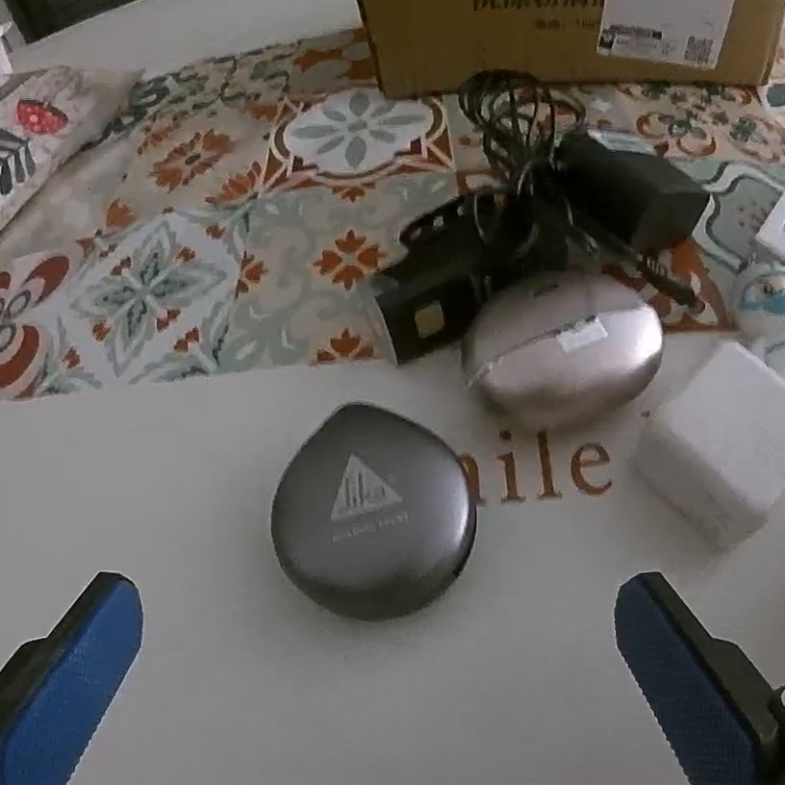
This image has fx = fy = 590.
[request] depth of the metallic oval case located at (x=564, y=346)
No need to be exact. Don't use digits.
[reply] sixteen centimetres
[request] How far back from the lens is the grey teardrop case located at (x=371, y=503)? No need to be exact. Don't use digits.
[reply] fifteen centimetres
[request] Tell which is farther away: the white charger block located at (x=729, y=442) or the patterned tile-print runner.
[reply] the patterned tile-print runner
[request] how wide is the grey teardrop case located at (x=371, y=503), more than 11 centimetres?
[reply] nope
